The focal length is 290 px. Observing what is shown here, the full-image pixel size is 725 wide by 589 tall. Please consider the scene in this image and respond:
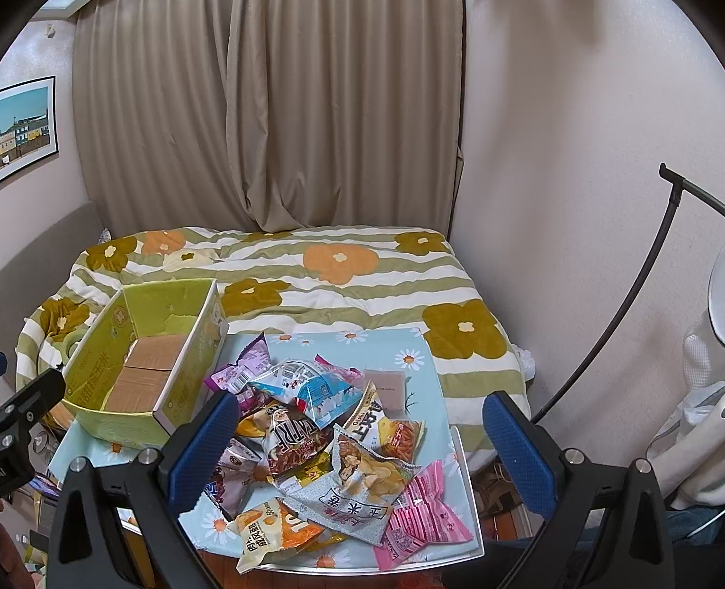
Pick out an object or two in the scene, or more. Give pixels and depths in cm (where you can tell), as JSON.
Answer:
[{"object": "pink packet", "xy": [419, 513], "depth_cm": 23.6}, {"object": "black curved stand", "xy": [638, 289]}]

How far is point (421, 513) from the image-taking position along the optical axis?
237 mm

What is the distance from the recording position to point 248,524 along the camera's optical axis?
21.9 cm

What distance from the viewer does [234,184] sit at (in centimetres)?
124.1

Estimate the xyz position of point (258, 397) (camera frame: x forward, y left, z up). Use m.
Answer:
(0.379, 0.149, -0.145)

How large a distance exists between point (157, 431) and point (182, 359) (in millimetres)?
109

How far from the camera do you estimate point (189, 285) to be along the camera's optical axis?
50.5 centimetres

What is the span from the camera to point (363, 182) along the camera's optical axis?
4.781ft

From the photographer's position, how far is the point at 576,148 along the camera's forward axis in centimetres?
54.9

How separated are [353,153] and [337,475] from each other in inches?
54.59

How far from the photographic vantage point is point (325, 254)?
1137mm

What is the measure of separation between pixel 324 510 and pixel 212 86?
1.598 metres

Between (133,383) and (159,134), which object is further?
(159,134)

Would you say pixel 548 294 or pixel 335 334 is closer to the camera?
pixel 335 334

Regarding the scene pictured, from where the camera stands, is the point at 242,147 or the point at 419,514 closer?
the point at 419,514

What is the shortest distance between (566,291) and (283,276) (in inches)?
37.38

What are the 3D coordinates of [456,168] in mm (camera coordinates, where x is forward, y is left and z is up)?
(1330, -477, 643)

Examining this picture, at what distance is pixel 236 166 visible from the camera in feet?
3.902
